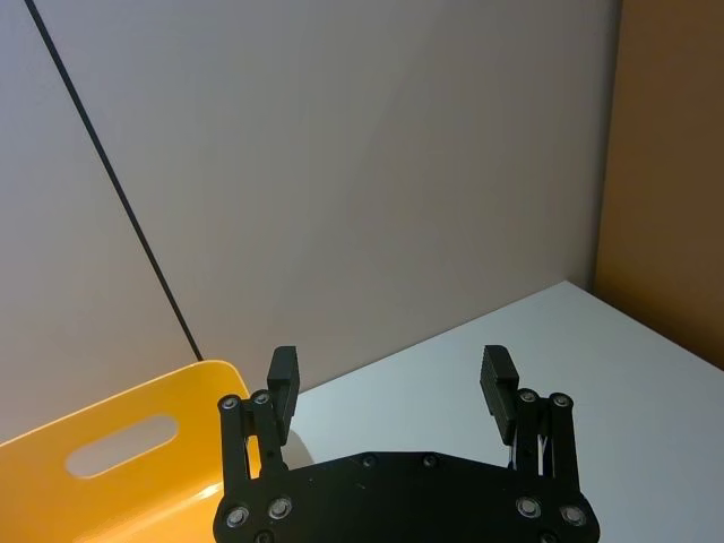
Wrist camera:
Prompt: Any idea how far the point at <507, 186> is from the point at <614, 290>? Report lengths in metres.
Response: 0.202 m

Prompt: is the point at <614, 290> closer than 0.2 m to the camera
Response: No

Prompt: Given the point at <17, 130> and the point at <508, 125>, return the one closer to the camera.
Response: The point at <17, 130>

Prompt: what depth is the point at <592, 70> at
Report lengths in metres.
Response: 0.428 m

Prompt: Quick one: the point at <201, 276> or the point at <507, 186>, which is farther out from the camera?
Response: The point at <507, 186>

